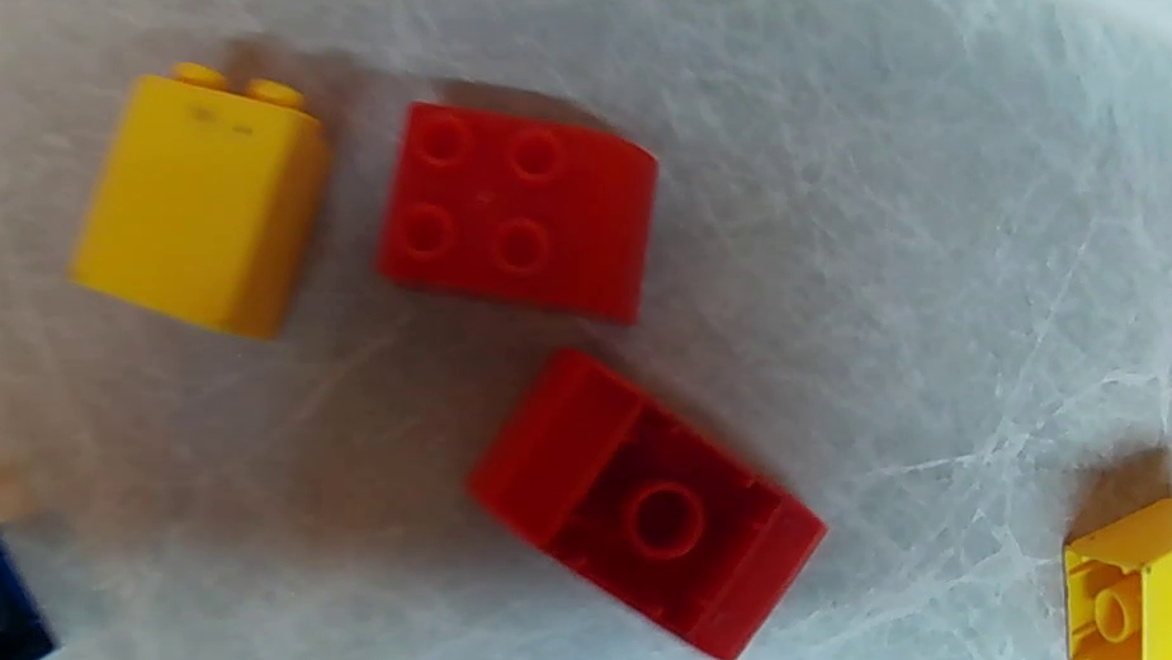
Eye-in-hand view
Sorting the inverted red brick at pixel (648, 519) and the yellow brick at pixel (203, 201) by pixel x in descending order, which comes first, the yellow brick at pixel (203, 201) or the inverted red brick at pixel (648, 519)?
the inverted red brick
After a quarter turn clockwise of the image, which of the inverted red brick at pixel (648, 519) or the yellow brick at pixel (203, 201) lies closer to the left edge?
the inverted red brick
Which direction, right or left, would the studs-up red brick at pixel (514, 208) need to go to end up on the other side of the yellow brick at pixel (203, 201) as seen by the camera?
left
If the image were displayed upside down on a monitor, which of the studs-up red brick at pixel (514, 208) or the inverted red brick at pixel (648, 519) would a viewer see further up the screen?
the inverted red brick
